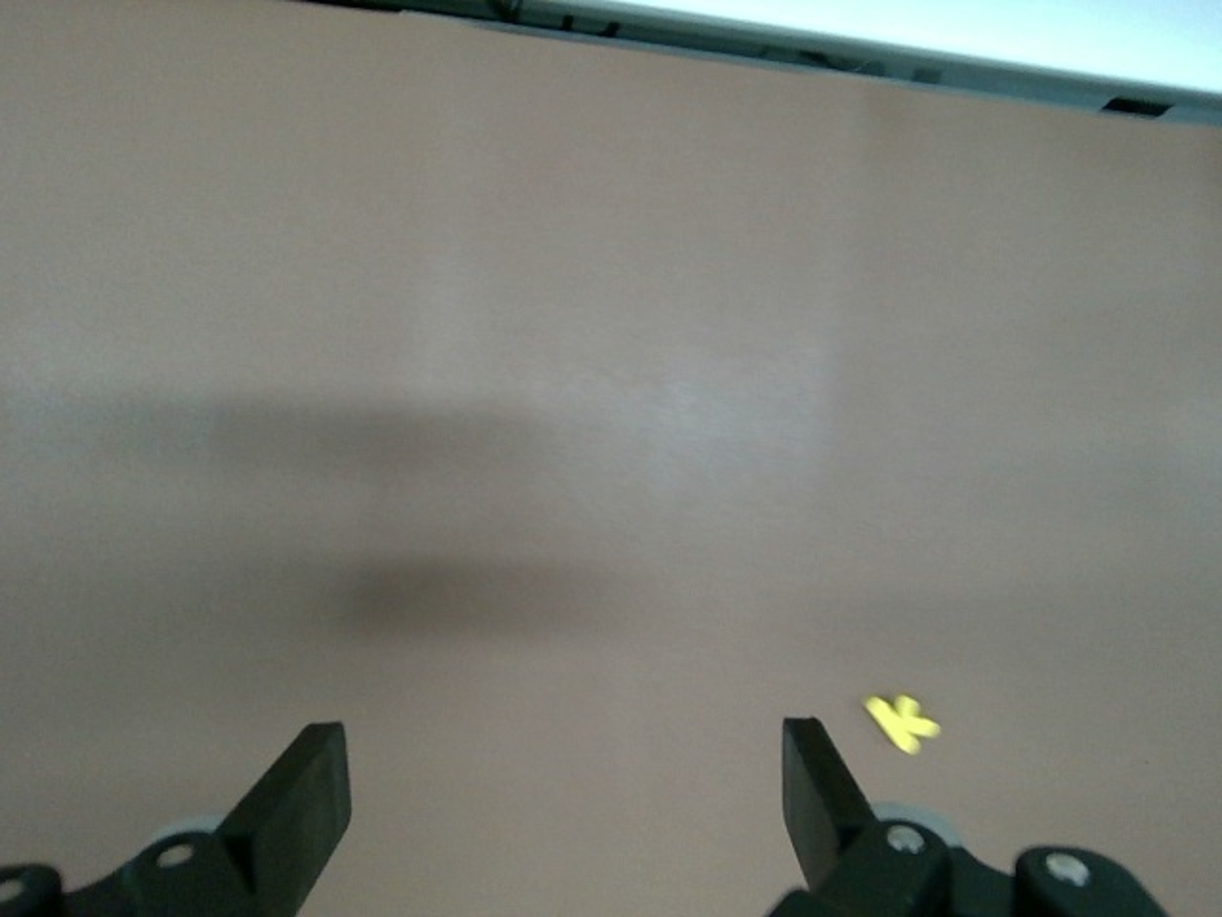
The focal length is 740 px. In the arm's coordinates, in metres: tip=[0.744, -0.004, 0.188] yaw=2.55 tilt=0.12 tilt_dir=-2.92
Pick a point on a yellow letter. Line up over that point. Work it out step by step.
Yellow letter: at (902, 723)
Going straight down, the gripper lands at: (555, 576)
Gap right in the picture ~ 0.173 m
Gap up in the picture ~ -0.080 m
Picture right, in the arm's axes = (cos(yaw), sin(yaw)) = (cos(2.55), sin(2.55)) = (-0.830, 0.558)
Picture up, in the arm's axes = (-sin(yaw), cos(yaw)) = (-0.558, -0.830)
Move = gap right * picture right + gap up * picture up = 0.173 * (-0.830, 0.558) + (-0.080) * (-0.558, -0.830) = (-0.099, 0.163) m
Target = tip + move = (0.744, -0.004) + (-0.099, 0.163) = (0.645, 0.159) m
Length of the move = sqrt((-0.099)**2 + 0.163**2) = 0.191 m
Lined up to begin with (within 0.02 m)? 0.191 >= 0.02, so no
